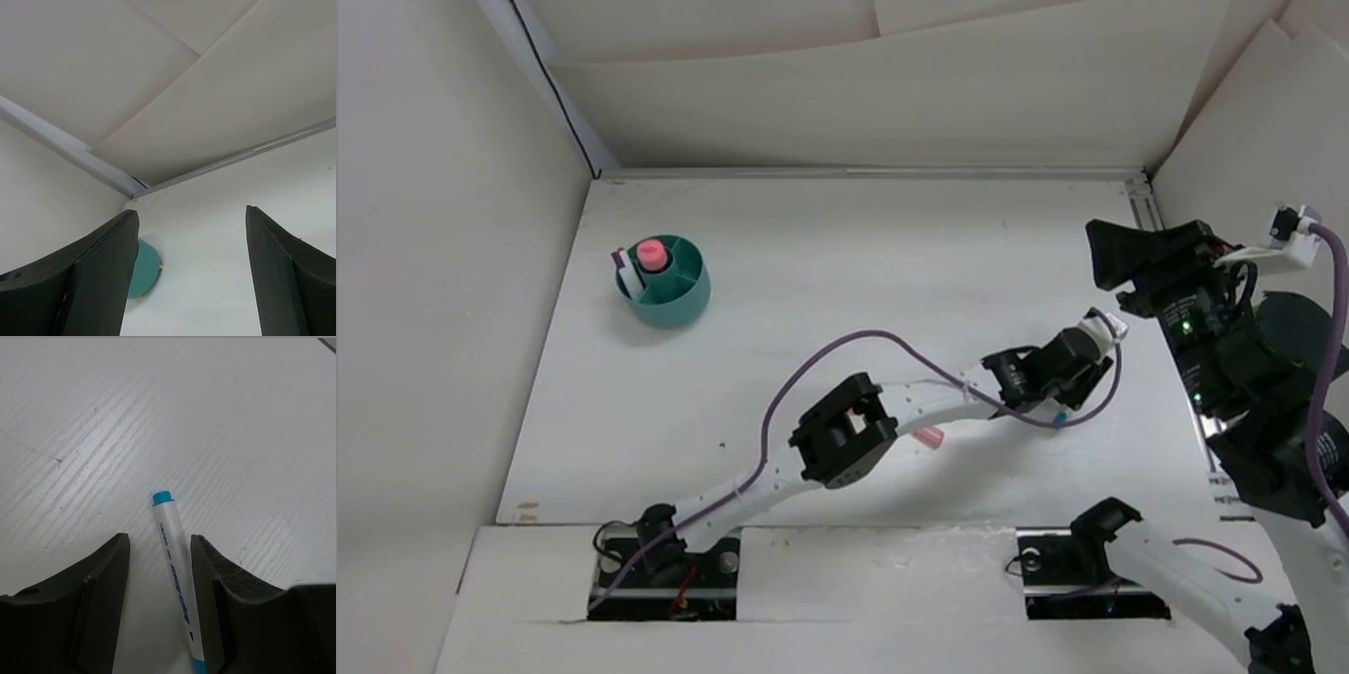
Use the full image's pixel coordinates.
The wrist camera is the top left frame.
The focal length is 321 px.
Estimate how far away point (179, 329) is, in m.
0.68
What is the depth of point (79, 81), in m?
0.81
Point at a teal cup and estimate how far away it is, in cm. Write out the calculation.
Location: (147, 269)
Opposite edges: (142, 296), (152, 246)
Apparent size = sqrt((152 - 142)^2 + (296 - 246)^2) = 51 px
Real size: about 12.2 cm
Depth = focal length * real size / apparent size = 321 * 12.2 / 51 = 76.8 cm
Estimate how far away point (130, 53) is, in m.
0.70
